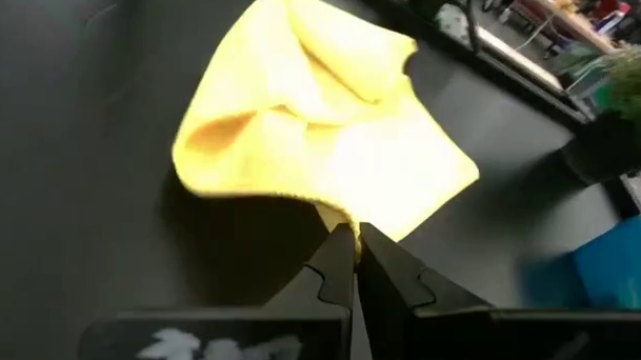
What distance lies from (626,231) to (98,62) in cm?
43.9

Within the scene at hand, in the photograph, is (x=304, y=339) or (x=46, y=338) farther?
(x=46, y=338)

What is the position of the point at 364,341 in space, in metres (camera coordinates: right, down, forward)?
(0.025, 0.090, 0.191)

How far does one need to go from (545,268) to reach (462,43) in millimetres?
311

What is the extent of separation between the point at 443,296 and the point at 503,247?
0.904ft

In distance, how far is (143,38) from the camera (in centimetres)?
23.3

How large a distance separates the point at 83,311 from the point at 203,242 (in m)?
0.057

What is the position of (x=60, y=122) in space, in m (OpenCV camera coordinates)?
(-0.136, -0.030, 0.177)

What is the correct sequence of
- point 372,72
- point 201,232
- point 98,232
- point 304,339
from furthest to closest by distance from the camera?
1. point 372,72
2. point 201,232
3. point 98,232
4. point 304,339

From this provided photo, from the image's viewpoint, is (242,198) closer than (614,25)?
Yes

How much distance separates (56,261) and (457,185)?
0.954ft

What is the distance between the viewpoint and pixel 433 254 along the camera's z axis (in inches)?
9.94

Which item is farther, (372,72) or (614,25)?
(614,25)

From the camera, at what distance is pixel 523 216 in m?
0.338

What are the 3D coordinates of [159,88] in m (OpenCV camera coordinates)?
(-0.103, -0.058, 0.217)

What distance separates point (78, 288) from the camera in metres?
0.144

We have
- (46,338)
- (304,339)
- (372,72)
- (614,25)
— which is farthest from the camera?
(614,25)

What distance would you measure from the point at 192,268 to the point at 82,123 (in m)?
0.099

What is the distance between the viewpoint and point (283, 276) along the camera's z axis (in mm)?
190

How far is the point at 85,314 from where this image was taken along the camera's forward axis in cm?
14.1

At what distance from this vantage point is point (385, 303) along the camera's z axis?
0.237 ft

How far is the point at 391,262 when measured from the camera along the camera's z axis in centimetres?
7.6

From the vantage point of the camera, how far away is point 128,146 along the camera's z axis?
0.616 feet
